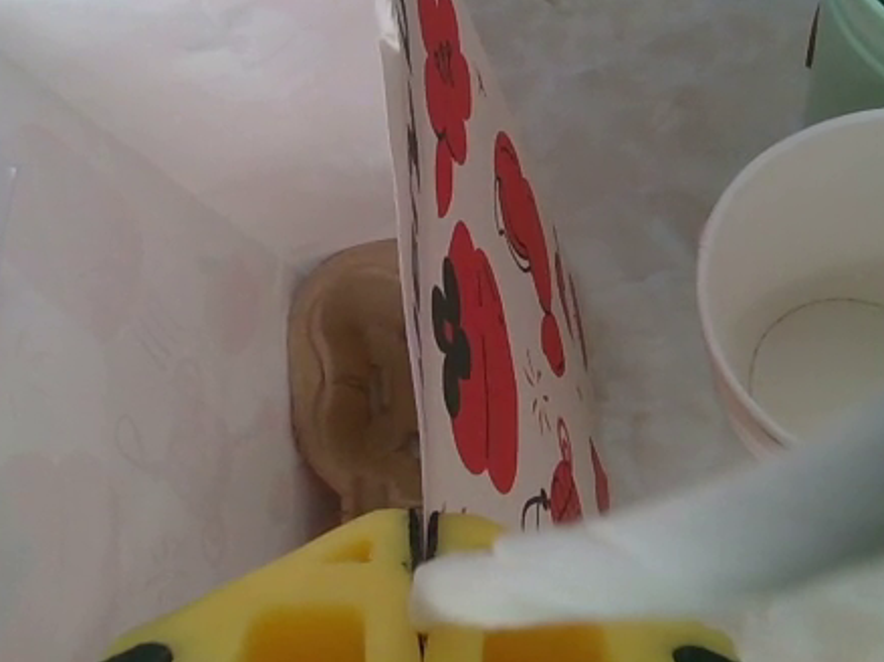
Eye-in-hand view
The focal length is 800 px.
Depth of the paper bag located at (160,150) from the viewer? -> 9.4 in
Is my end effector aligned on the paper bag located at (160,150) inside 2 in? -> no
